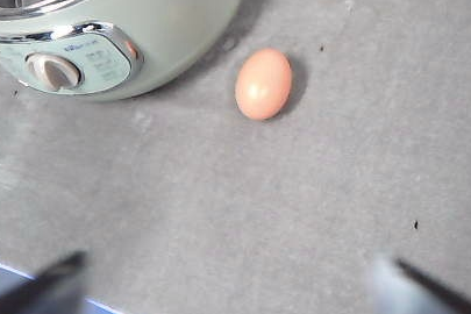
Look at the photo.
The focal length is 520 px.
In order to align with the egg, should the arm translate left or right?
Right, I think.

What's the forward offset of the knob from the fingertips along the tool axis?
It's 26.7 centimeters.

What side-to-side motion aligns the claw with the knob?
I'd say 13.0 centimeters left.

Compute the distance along the gripper's forward axis from the finger tips to the egg.
27.6 centimeters forward.

